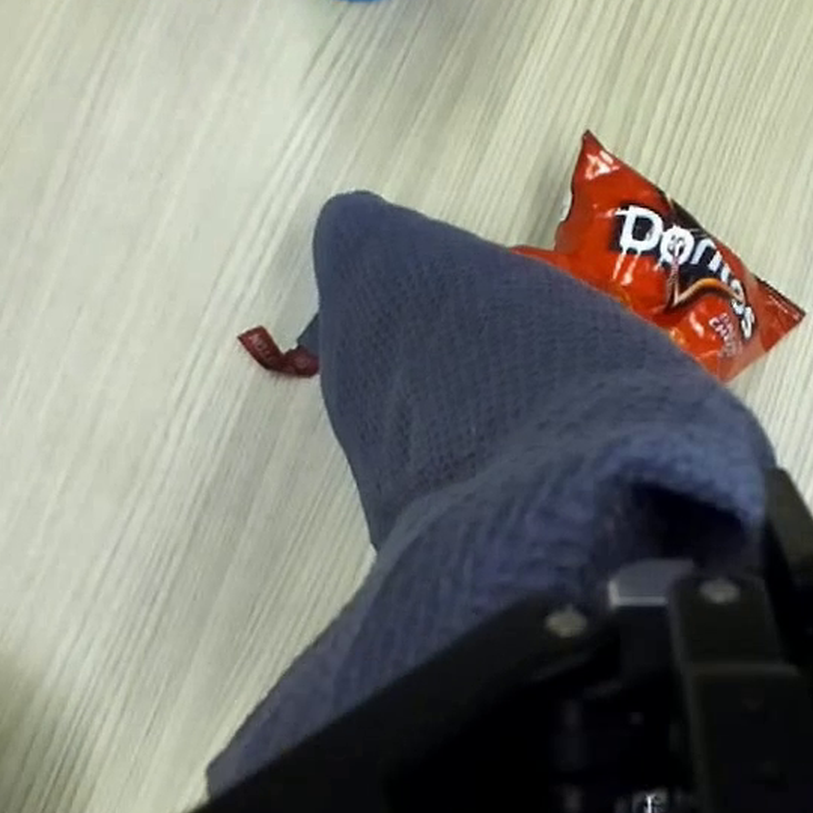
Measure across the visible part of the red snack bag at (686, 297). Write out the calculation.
True span ≈ 10.7 cm
Edges: (570, 205), (757, 354)
Span in the image = √((757 - 570)² + (354 - 205)²) = 239 px
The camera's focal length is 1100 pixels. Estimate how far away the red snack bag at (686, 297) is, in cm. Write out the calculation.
Depth = focal length · true span / span in the image = 1100 · 10.7 / 239 = 49.2 cm
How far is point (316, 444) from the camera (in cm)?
49.7
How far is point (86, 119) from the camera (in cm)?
51.0
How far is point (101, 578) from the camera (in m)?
0.481
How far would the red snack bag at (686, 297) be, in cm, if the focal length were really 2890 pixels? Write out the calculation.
Depth = focal length · true span / span in the image = 2890 · 10.7 / 239 = 129.4 cm
